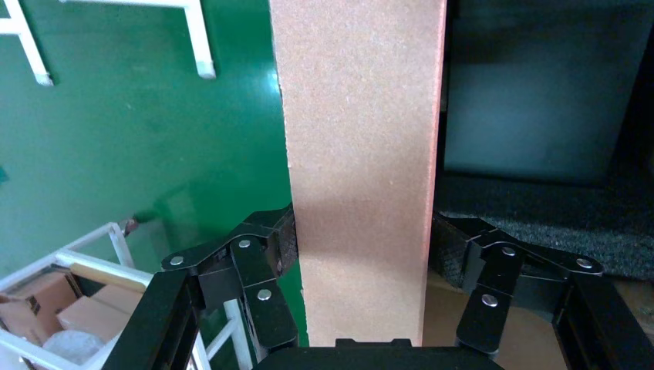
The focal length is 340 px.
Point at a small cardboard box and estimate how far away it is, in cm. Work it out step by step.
Position in the image: (92, 317)
Edge pixels: (87, 332), (99, 302)
Size in pixels = sqrt((99 - 87)^2 + (332 - 302)^2) = 32 px
True size ≈ 11.4 cm
Distance from the camera = focal length * true size / size in pixels = 340 * 11.4 / 32 = 121.1 cm
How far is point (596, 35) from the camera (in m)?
0.315
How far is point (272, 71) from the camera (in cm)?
113.7
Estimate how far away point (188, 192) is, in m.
1.621
